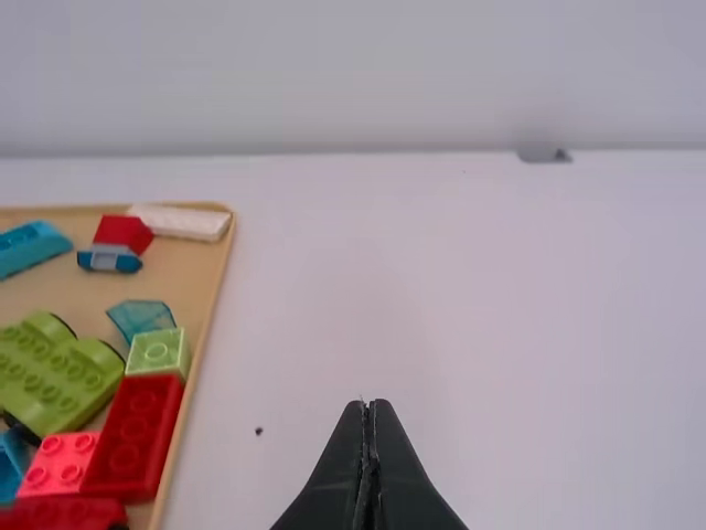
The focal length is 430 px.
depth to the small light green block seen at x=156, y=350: 27 centimetres
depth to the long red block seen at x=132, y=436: 23 centimetres
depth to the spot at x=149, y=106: 51 centimetres
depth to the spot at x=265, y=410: 26 centimetres
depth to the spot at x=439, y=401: 27 centimetres
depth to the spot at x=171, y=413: 24 centimetres
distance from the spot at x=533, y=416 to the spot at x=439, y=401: 6 centimetres
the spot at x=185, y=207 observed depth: 42 centimetres
